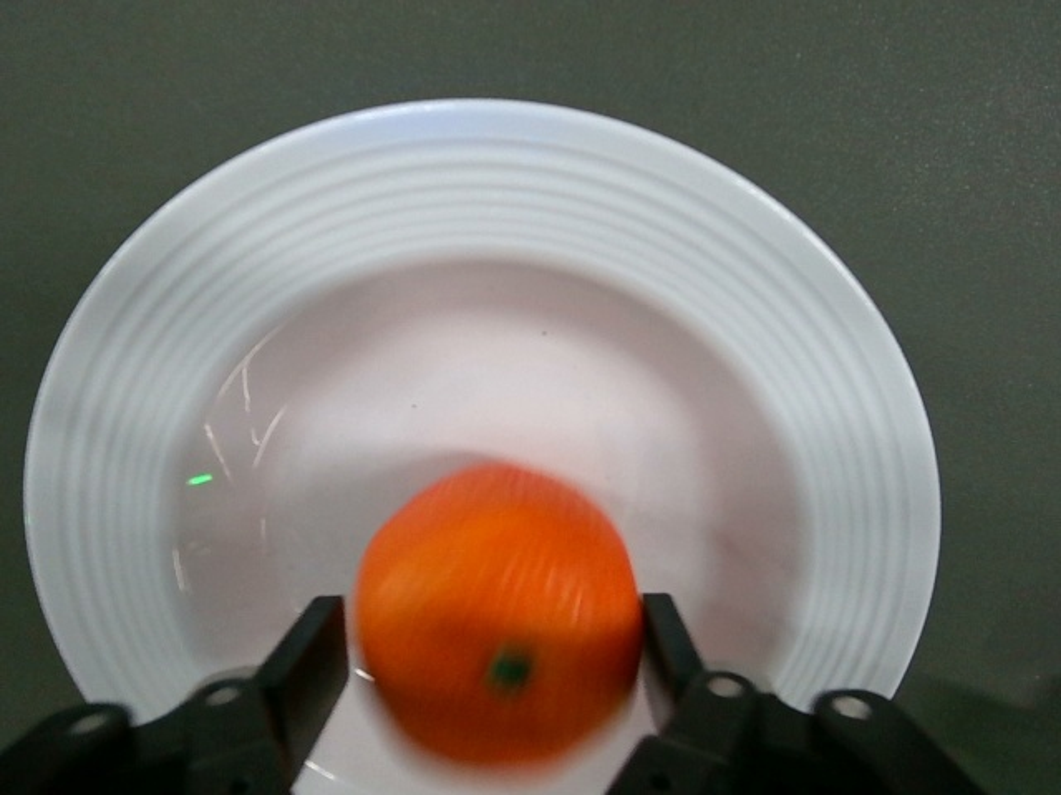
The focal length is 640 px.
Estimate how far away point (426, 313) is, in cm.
15.7
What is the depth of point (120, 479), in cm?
15.6
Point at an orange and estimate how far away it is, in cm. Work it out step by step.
Pixel: (494, 616)
Endpoints: (438, 483), (562, 750)
Size in the image = sqrt((562 - 438)^2 + (750 - 483)^2) = 294 px
Physical size: about 6.3 cm
Distance from the camera = focal length * physical size / size in the image = 640 * 6.3 / 294 = 13.7 cm
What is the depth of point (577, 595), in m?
0.132
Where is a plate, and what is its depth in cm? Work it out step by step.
Pixel: (403, 293)
Endpoints: (35, 413), (919, 398)
Size in the image = sqrt((919 - 35)^2 + (413 - 398)^2) = 884 px
Physical size: about 20.3 cm
Distance from the camera = focal length * physical size / size in the image = 640 * 20.3 / 884 = 14.7 cm
